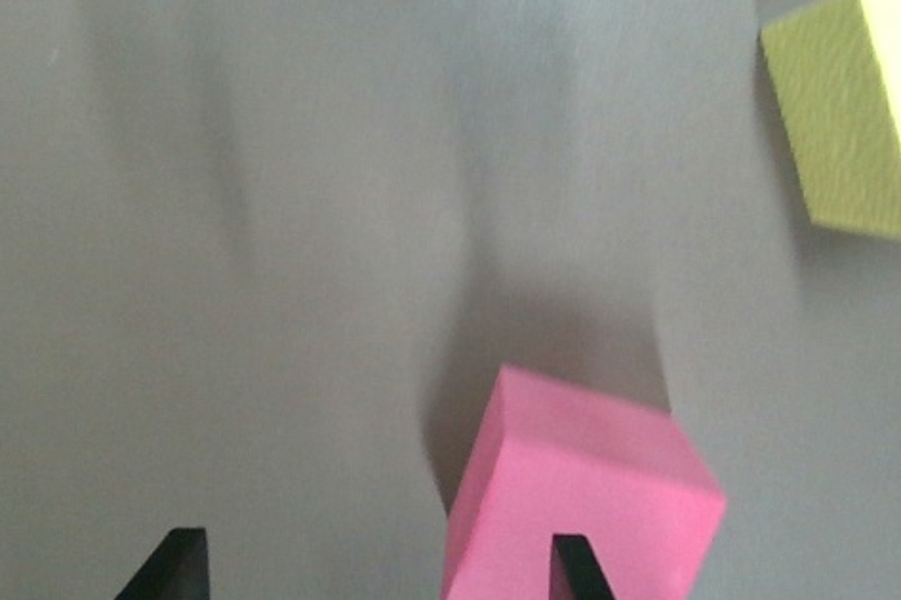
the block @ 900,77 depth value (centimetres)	16.4
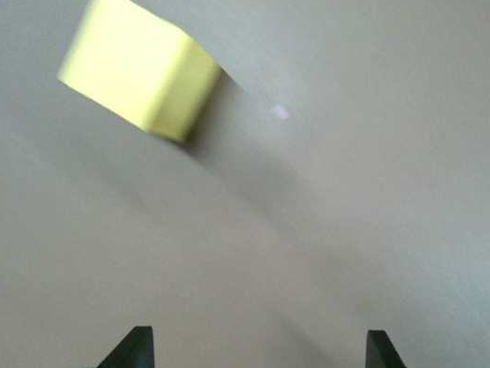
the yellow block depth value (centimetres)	21.5
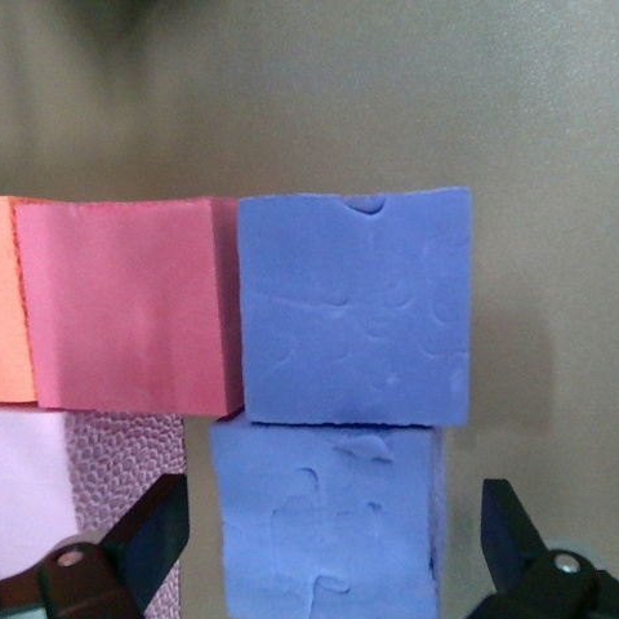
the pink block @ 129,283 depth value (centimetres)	13.5
